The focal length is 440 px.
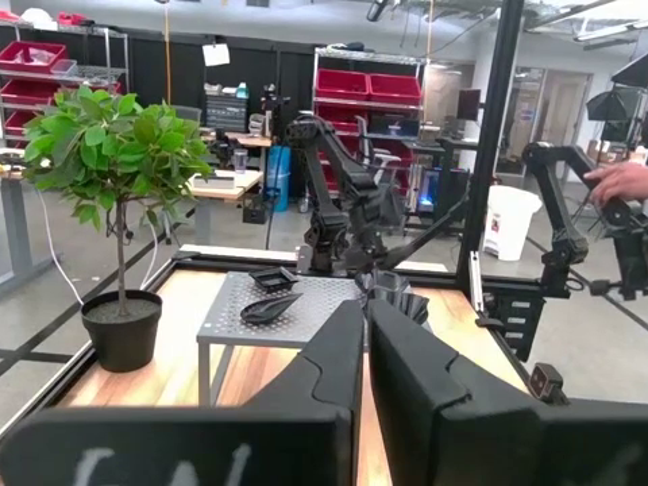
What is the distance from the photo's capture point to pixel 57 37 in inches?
164.26

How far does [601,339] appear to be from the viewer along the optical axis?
280.5 centimetres

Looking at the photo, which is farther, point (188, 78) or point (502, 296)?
point (188, 78)

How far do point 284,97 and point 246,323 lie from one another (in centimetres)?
437.0

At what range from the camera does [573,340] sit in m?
2.76

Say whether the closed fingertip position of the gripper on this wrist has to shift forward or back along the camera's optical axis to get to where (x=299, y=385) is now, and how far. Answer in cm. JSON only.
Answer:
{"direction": "back", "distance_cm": 4.5}

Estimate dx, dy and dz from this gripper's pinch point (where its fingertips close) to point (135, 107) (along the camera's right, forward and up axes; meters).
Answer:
(-0.254, 0.456, 0.195)

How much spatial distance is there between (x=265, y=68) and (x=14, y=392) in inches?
151.34

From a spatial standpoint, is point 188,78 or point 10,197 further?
point 188,78

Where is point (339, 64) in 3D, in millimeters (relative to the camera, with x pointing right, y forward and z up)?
(166, 4679, 1910)

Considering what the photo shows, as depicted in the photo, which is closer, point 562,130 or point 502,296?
point 502,296

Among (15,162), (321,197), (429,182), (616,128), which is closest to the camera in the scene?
(321,197)

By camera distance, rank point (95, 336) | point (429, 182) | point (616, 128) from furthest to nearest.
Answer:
point (616, 128), point (429, 182), point (95, 336)

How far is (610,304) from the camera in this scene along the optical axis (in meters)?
3.35

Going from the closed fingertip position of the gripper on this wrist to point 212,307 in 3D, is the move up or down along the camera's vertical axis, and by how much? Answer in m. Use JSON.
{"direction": "down", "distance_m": 0.073}

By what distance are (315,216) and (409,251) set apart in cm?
24.5

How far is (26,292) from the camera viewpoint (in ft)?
8.84

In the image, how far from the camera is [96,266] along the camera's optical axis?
306.9 cm

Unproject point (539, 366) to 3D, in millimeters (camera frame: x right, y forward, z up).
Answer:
(354, 710, -203)

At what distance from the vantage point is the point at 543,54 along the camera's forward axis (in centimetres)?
482.5

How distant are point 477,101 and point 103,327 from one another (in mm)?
4136

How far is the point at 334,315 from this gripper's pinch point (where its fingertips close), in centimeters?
1.8

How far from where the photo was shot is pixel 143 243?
11.521 ft

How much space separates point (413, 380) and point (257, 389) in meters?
0.64

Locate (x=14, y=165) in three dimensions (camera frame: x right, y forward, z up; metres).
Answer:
(-1.638, 2.306, 0.410)

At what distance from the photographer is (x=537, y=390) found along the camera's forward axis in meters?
0.70

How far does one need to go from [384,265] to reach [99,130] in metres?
0.63
